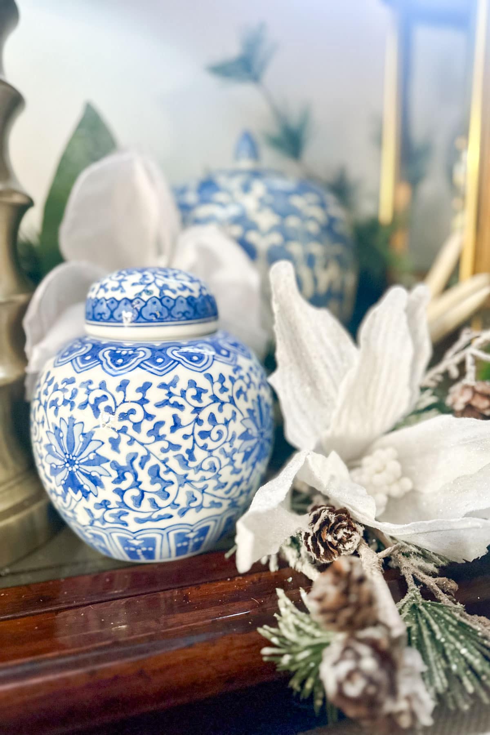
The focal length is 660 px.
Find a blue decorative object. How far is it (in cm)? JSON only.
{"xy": [152, 420], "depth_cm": 34.3}
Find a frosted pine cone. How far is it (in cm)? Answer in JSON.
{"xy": [361, 675], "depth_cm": 26.3}
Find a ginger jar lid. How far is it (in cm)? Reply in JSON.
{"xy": [150, 306], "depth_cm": 36.4}
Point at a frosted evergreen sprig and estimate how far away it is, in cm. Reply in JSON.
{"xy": [298, 651], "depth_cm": 30.1}
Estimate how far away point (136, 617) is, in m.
0.337
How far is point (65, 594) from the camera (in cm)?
36.0
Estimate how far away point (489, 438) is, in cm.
34.6
